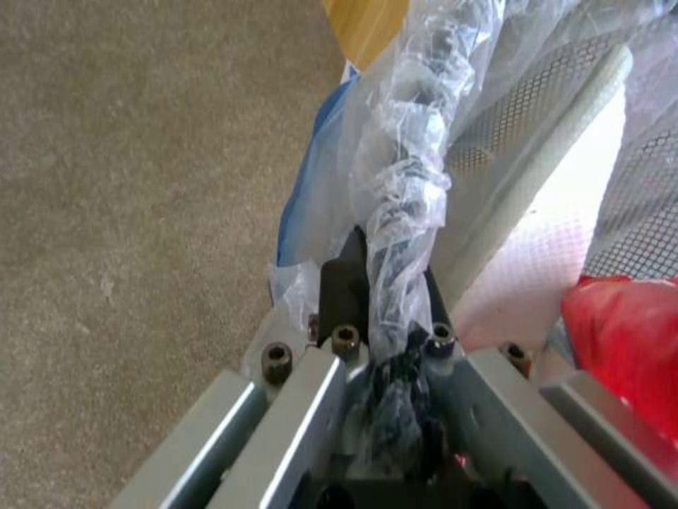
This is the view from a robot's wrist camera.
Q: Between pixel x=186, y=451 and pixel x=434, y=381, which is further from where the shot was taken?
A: pixel x=434, y=381
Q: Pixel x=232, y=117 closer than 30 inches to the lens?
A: yes
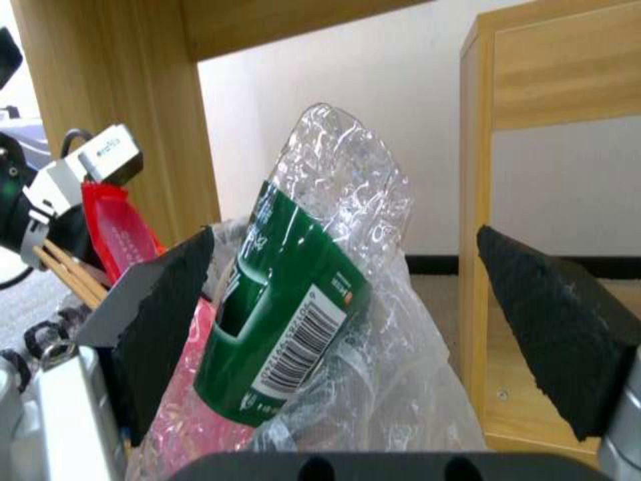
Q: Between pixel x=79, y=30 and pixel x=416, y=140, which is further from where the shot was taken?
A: pixel x=416, y=140
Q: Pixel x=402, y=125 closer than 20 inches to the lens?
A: no
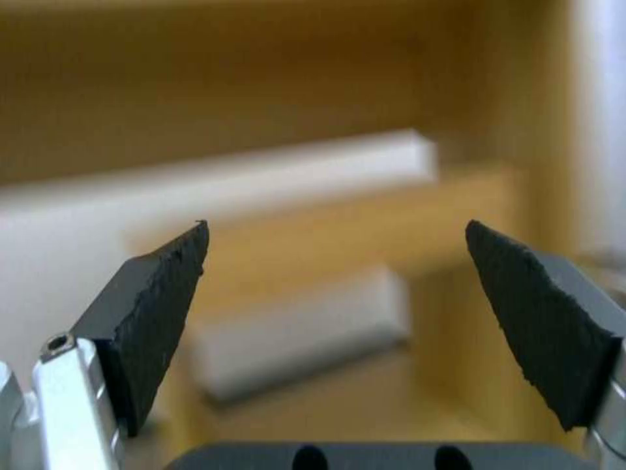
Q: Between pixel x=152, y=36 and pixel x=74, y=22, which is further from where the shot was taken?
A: pixel x=152, y=36
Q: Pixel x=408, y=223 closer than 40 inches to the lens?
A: yes
